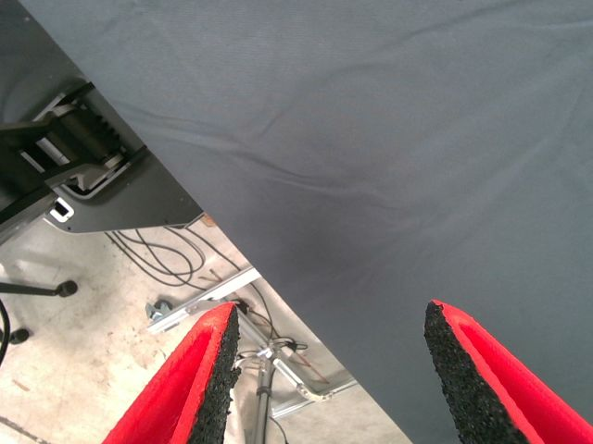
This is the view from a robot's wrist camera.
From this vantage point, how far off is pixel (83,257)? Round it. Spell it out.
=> one hundred forty-three centimetres
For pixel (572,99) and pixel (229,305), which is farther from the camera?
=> pixel (572,99)
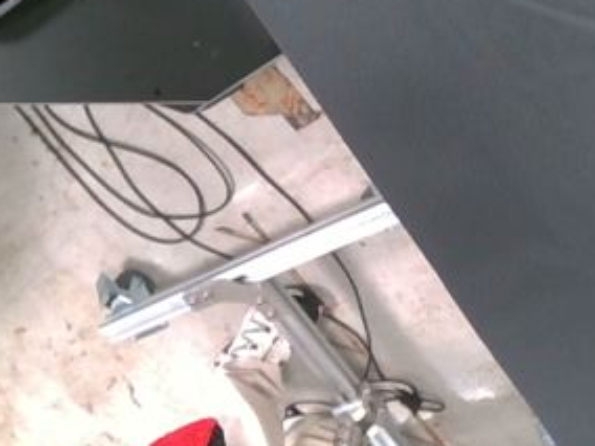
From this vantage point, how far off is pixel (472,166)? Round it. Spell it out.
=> twenty-eight centimetres
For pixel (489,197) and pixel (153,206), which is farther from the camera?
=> pixel (153,206)
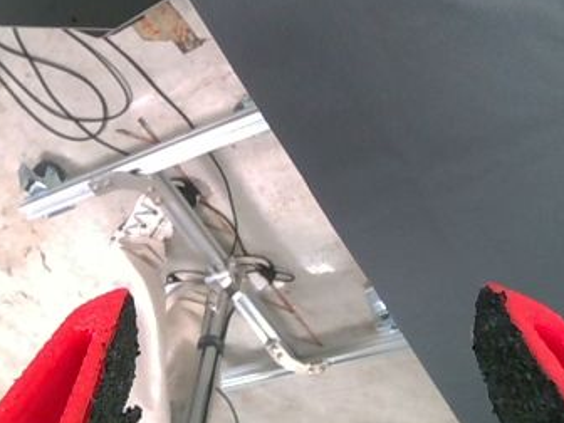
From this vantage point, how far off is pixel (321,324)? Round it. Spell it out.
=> one hundred eighty-one centimetres
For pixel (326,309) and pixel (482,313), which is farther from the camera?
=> pixel (326,309)
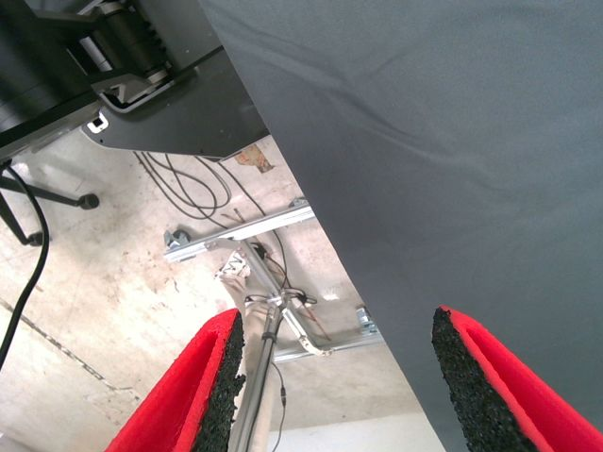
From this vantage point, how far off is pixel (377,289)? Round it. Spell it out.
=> thirty-three centimetres
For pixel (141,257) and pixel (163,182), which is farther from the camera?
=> pixel (141,257)
